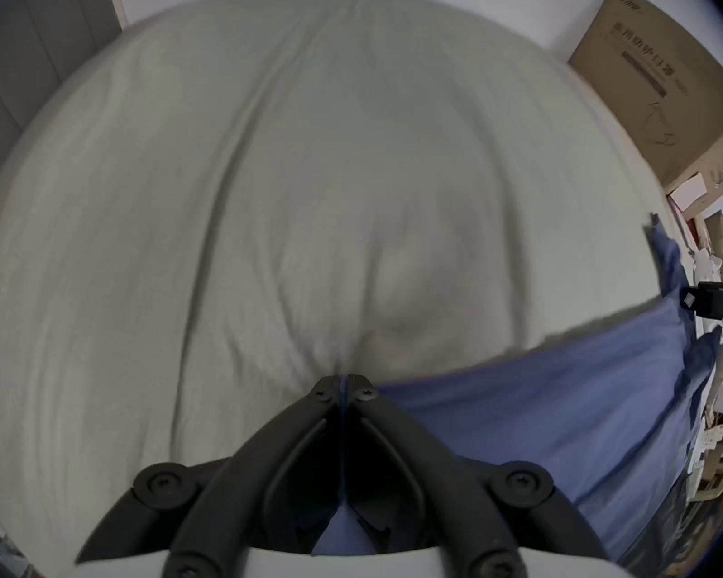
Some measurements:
Q1. Tell me the distance from the viewpoint to the spot at (411, 336). Round it. Reply in plain English.
A1. Around 12 cm.

Q2. How far apart, point to point, are the spot at (258, 383) and the spot at (503, 334)? Round it. Reply in plain English.
A2. 12 cm or so.

Q3. At what distance from the camera does the spot at (304, 125) appear? Round it. Reply in plain English.
A3. I'd say 14 cm.

Q4. Of the spot at (503, 334) and the spot at (258, 383), which is a longer way from the camera? Reply in plain English.
A4. It would be the spot at (503, 334).

Q5. Estimate, in the real 3D scene, the distance from the spot at (329, 231) to the spot at (411, 336). Round it. Reply in plain English.
A5. Roughly 6 cm.

Q6. How far away from the viewer does the spot at (486, 432) sit? Round it. Reply in plain English.
A6. The depth is 11 cm.

